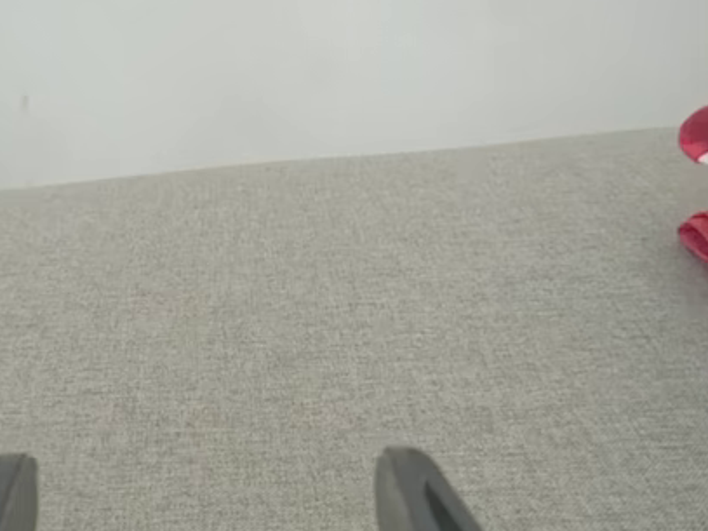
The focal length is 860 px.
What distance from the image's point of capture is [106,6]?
0.541 metres

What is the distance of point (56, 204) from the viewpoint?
0.355 metres

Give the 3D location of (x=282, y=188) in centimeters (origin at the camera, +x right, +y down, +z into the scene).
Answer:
(-2.9, -3.0, 35.8)

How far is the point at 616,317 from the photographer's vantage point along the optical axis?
10.41 inches

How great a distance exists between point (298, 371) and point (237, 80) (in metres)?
0.362

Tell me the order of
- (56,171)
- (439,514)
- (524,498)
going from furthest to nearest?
1. (56,171)
2. (524,498)
3. (439,514)

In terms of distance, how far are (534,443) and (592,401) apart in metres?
0.024

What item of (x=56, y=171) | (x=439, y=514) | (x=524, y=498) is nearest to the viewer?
(x=439, y=514)

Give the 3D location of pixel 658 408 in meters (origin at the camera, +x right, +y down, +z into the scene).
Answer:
(0.077, 0.037, 0.226)

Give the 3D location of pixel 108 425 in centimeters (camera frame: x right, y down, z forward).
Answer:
(-6.4, 4.1, 21.5)

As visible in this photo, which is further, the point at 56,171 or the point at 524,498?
the point at 56,171

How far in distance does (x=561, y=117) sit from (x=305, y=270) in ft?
1.151

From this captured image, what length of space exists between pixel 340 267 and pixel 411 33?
0.307 meters

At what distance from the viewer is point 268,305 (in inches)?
10.62

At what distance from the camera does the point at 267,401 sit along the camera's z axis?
0.226 m

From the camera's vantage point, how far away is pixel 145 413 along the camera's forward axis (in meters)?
0.219

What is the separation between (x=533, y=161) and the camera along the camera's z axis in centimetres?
39.3

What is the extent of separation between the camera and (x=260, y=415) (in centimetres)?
22.0

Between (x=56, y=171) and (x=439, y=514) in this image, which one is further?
(x=56, y=171)

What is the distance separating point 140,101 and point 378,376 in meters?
0.379

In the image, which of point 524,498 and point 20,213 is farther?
point 20,213

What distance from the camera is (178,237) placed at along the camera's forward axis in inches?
12.51

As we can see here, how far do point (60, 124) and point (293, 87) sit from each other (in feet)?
0.495
